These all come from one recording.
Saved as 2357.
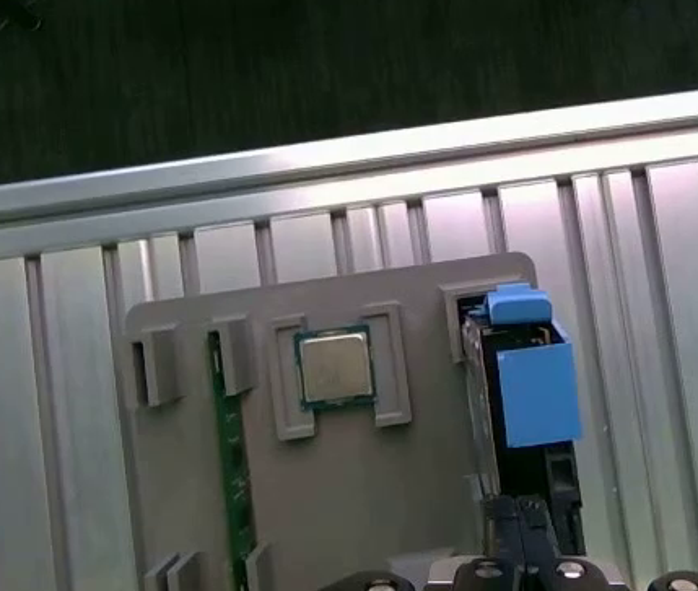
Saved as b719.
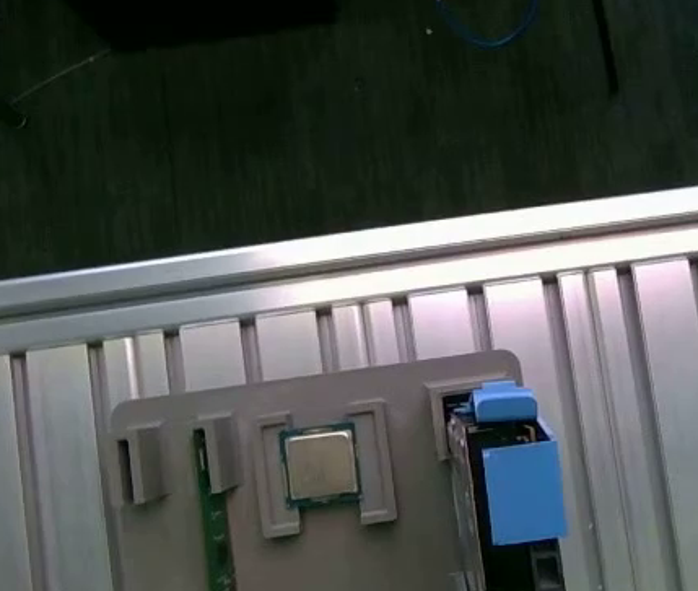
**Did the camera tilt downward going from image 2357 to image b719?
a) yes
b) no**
b

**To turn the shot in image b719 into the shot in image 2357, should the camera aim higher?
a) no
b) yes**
a

